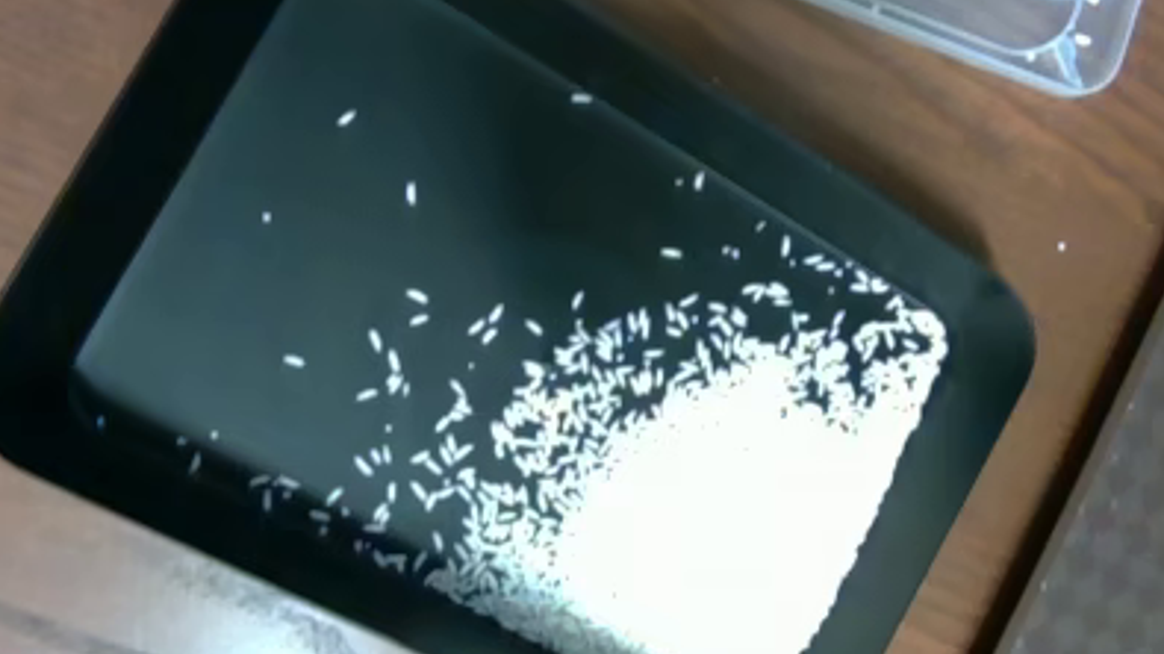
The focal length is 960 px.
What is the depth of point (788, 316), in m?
0.335
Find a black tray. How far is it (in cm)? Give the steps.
Location: (160, 478)
Edge pixels: (105, 124), (928, 558)
Size in pixels = √((928 − 105)² + (558 − 124)²) = 930 px
Physical size ≈ 30.0 cm
Distance = focal length × physical size ÷ size in pixels = 960 × 30.0 ÷ 930 = 31.0 cm
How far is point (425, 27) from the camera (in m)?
0.303
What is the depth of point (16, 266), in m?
0.281
